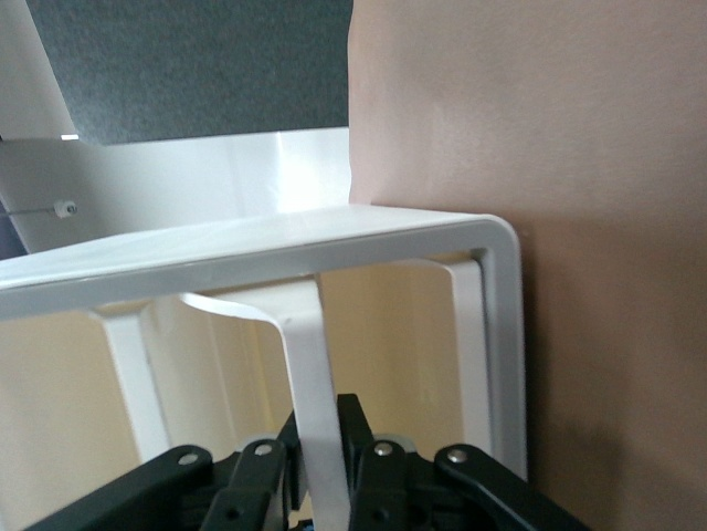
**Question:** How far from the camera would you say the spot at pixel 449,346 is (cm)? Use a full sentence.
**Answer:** In this image, the depth of the spot at pixel 449,346 is roughly 19.1 cm.

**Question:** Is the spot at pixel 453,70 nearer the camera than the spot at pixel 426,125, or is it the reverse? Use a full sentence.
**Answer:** When the spot at pixel 453,70 and the spot at pixel 426,125 are compared by distance to the camera, the closer is the spot at pixel 453,70.

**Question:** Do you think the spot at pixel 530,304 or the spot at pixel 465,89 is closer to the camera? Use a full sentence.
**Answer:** In the comparison between the spot at pixel 530,304 and the spot at pixel 465,89, the closer to the camera is the spot at pixel 530,304.

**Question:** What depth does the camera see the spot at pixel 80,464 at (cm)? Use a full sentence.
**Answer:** The spot at pixel 80,464 sits 20.9 cm from the camera.

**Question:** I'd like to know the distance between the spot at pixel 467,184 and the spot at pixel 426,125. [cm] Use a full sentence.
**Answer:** The segment joining the spot at pixel 467,184 and the spot at pixel 426,125 has a length of 7.2 cm.

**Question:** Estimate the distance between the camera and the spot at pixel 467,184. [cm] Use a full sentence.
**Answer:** The spot at pixel 467,184 lies at roughly 22.7 cm from the camera.

